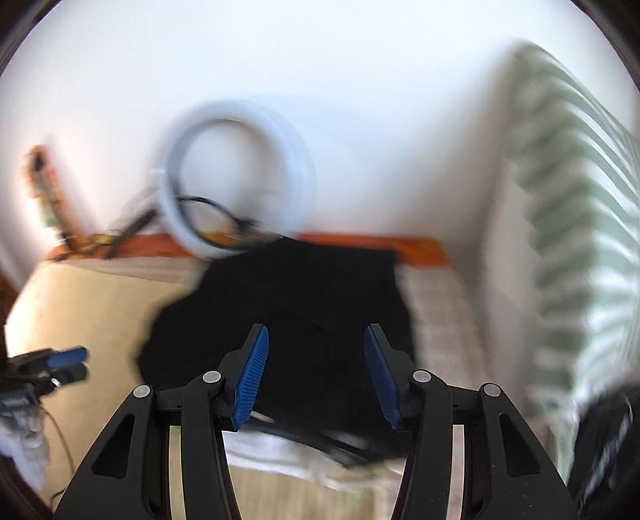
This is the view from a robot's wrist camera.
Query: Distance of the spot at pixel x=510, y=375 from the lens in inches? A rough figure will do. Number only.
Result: 9
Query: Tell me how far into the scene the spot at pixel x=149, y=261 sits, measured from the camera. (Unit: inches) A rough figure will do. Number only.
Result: 16
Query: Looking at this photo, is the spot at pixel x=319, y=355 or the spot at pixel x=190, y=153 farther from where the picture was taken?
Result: spot at pixel x=190, y=153
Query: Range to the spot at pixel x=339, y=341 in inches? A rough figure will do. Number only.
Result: 8
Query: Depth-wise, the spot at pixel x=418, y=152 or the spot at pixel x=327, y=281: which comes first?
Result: spot at pixel x=327, y=281
